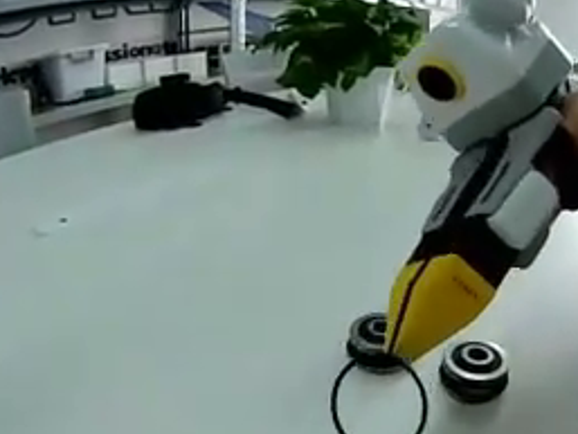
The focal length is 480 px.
The point at [34, 430] appears at a camera distance of 24.5 cm.
The point at [212, 199] appears at a camera distance of 59.7 cm.
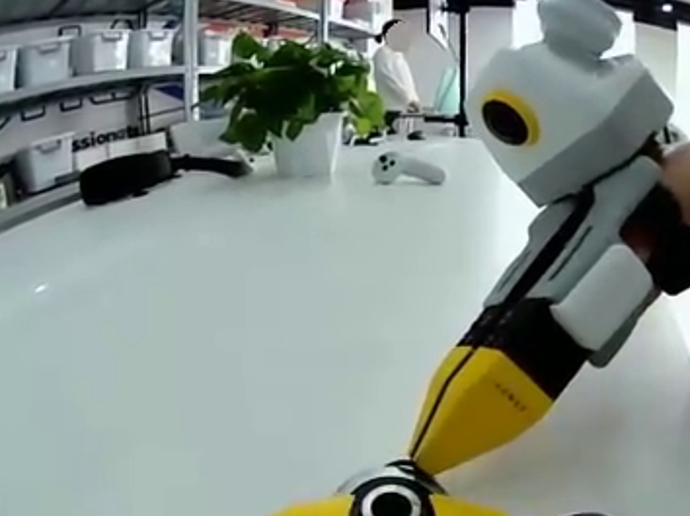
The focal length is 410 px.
The point at [614, 489] appears at a camera distance of 12.1 cm.
The point at [347, 189] appears at a camera distance of 67.4 cm.
